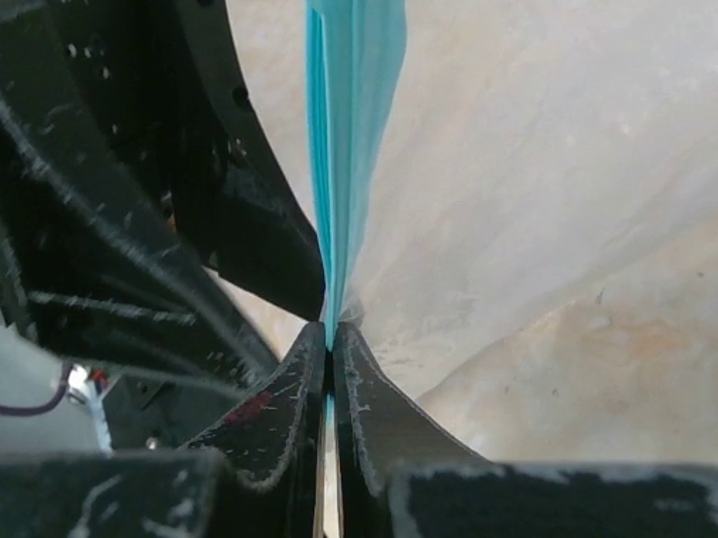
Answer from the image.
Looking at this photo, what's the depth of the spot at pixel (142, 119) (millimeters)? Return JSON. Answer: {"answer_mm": 180}
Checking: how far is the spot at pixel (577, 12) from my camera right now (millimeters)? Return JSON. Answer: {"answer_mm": 334}
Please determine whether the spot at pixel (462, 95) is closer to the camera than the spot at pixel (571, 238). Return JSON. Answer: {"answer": false}
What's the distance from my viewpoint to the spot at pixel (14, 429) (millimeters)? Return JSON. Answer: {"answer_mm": 535}
